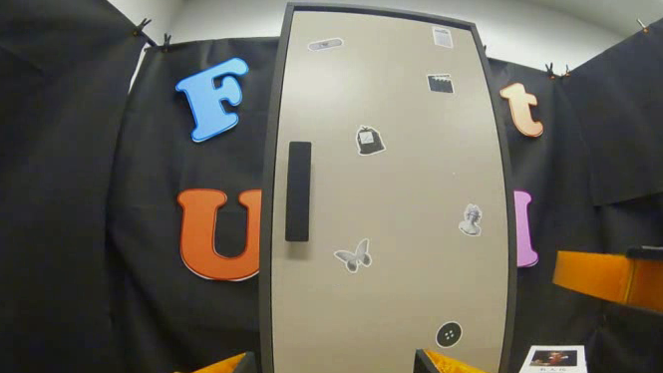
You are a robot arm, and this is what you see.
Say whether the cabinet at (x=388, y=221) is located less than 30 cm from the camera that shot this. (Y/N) N
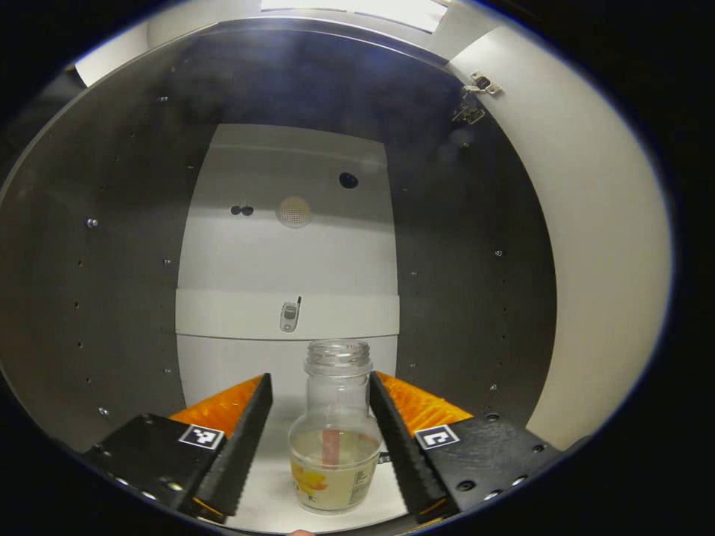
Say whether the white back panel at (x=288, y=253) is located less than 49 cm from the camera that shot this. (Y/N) Y
